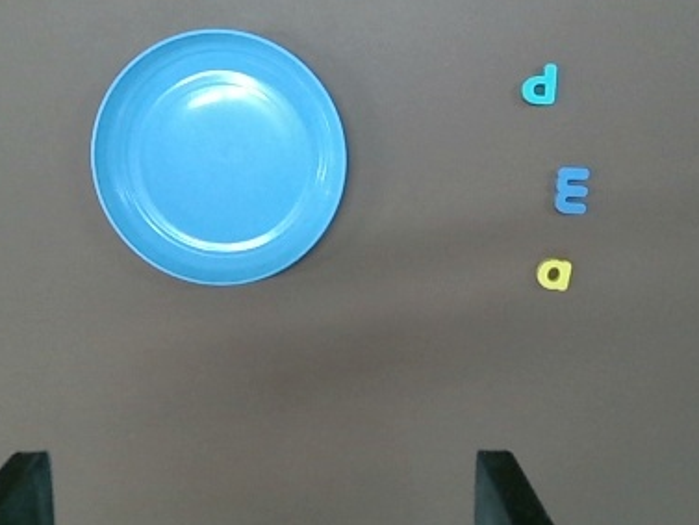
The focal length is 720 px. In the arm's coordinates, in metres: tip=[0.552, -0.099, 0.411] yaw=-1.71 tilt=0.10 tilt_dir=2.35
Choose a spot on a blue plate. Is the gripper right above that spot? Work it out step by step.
Blue plate: pixel (219, 158)
Where the gripper would land: (329, 190)
Error right in the image ≈ -0.087 m
Error up in the image ≈ 0.024 m
Image right, in the arm's axes = (cos(yaw), sin(yaw)) = (cos(-1.71), sin(-1.71)) = (-0.139, -0.990)
Image up, in the arm's axes = (-sin(yaw), cos(yaw)) = (0.990, -0.139)
Move = error right × image right + error up × image up = -0.087 × (-0.139, -0.990) + 0.024 × (0.990, -0.139) = (0.036, 0.083) m
Target = tip + move = (0.552, -0.099) + (0.036, 0.083) = (0.588, -0.016) m
Length of the move = √(0.036² + 0.083²) = 0.090 m
Lined up (within 0.02 m)? 0.090 ≥ 0.02, so no
